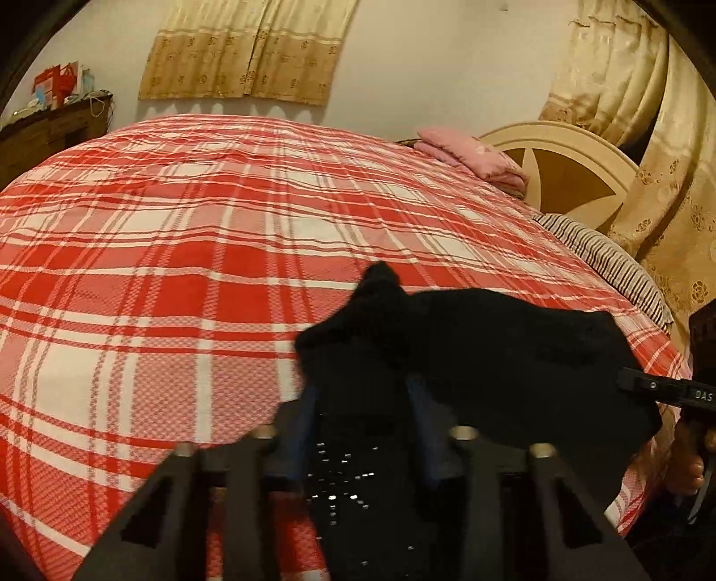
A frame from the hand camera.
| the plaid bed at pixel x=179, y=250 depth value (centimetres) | 16.2 |
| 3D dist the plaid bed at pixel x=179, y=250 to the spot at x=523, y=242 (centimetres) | 56.0 |
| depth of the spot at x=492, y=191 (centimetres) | 89.6 |
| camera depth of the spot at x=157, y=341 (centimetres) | 11.0 |
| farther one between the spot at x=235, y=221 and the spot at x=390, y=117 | spot at x=390, y=117 |
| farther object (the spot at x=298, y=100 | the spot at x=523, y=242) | spot at x=298, y=100 |
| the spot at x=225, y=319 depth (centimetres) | 13.6 |
